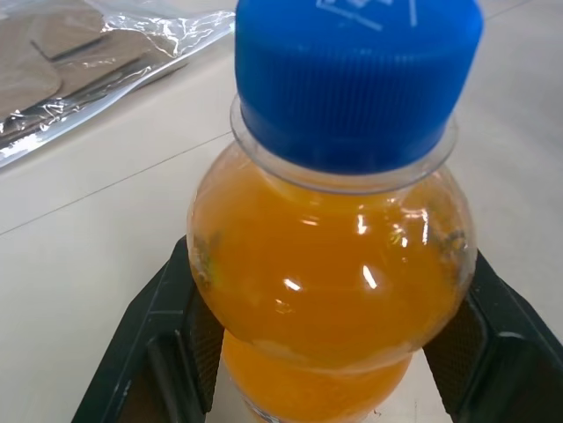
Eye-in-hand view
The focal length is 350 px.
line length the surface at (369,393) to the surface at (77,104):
25.9 cm
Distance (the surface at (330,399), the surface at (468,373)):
3.0 cm
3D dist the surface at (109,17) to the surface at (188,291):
31.4 cm
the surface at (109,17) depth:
28.8 cm
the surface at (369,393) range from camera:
8.2 cm
